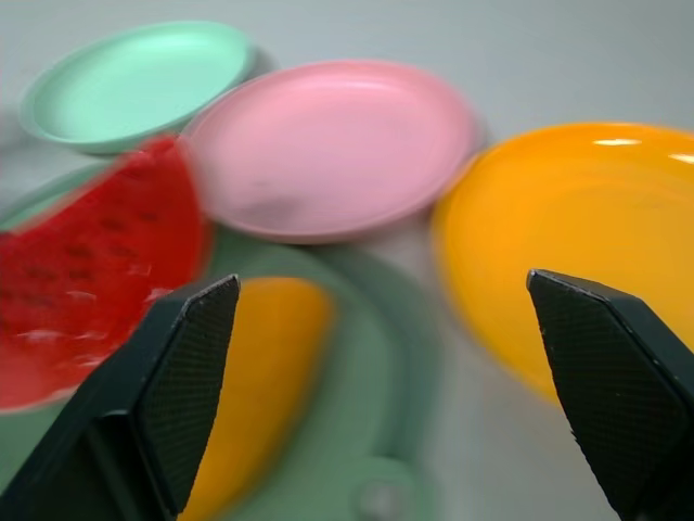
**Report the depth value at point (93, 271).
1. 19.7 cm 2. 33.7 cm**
1

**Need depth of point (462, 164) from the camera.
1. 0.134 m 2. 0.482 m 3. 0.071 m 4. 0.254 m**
4

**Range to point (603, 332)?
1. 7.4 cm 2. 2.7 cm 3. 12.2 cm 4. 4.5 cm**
1

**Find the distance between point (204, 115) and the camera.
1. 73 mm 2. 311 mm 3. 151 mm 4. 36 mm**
2

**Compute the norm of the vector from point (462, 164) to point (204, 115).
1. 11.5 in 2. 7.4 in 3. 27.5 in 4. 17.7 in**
2

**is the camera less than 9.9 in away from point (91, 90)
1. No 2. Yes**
1

